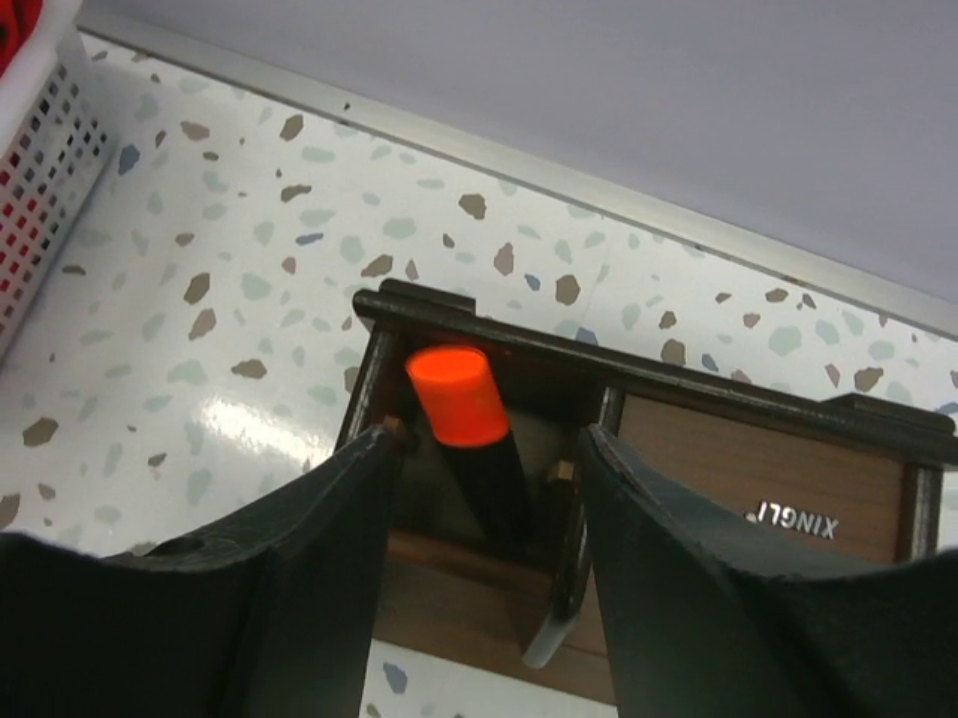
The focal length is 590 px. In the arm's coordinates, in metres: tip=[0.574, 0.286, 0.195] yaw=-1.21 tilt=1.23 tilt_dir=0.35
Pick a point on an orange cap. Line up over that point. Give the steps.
Orange cap: at (460, 398)
Spot straight below the gripper: (485, 476)
Gap right in the image ≈ -0.007 m
Gap up in the image ≈ 0.020 m
Image right, in the arm's axes = (cos(yaw), sin(yaw)) = (cos(-1.21), sin(-1.21)) = (0.353, -0.936)
Image up, in the arm's axes = (-sin(yaw), cos(yaw)) = (0.936, 0.353)
Move = gap right × image right + gap up × image up = -0.007 × (0.353, -0.936) + 0.020 × (0.936, 0.353) = (0.016, 0.014) m
Target = tip + move = (0.574, 0.286) + (0.016, 0.014) = (0.590, 0.300) m
Distance to move = √(0.016² + 0.014²) = 0.021 m
Already lined up (within 0.02 m)? 0.021 ≥ 0.02, so no
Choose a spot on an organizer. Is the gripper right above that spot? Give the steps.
Organizer: at (749, 488)
Spot straight below the gripper: (485, 476)
Gap right in the image ≈ 0.083 m
Gap up in the image ≈ -0.007 m
Image right, in the arm's axes = (cos(yaw), sin(yaw)) = (cos(-1.21), sin(-1.21)) = (0.353, -0.936)
Image up, in the arm's axes = (-sin(yaw), cos(yaw)) = (0.936, 0.353)
Move = gap right × image right + gap up × image up = 0.083 × (0.353, -0.936) + (-0.007) × (0.936, 0.353) = (0.023, -0.080) m
Target = tip + move = (0.574, 0.286) + (0.023, -0.080) = (0.597, 0.206) m
Distance to move = √(0.023² + (-0.080)²) = 0.083 m
Lined up (within 0.02 m)? 0.083 ≥ 0.02, so no
